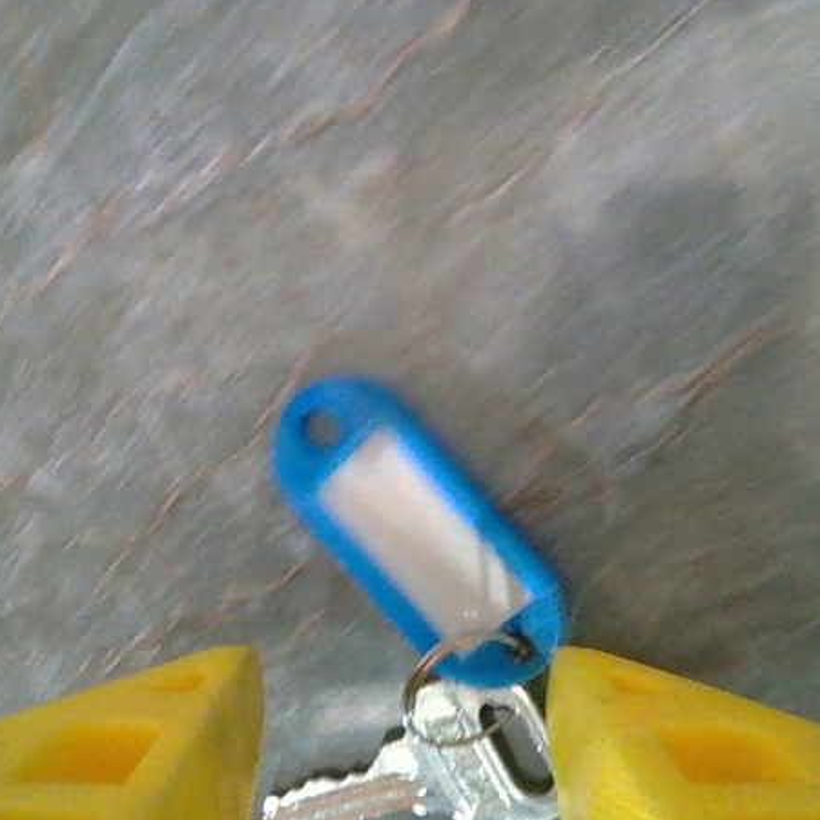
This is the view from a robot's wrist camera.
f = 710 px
vertical end effector jog to the blue tag at column 416, row 527 in wrist frame (m): up by 0.016
shift to point the jaws at the key at column 461, row 789 (m): right by 0.008, then down by 0.020
